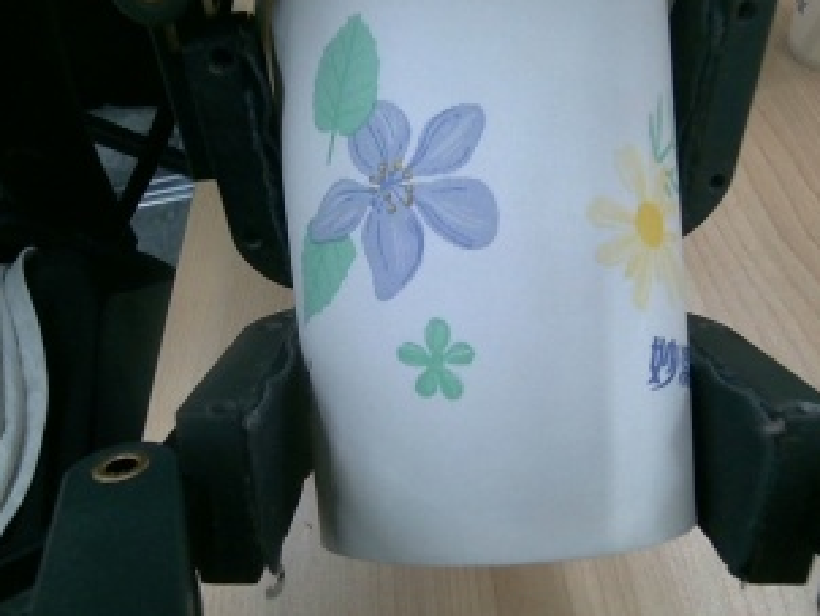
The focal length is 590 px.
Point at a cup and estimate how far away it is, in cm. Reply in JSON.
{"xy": [484, 267], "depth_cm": 6.5}
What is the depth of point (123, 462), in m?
0.07
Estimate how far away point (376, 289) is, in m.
0.07
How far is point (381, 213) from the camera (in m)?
0.07
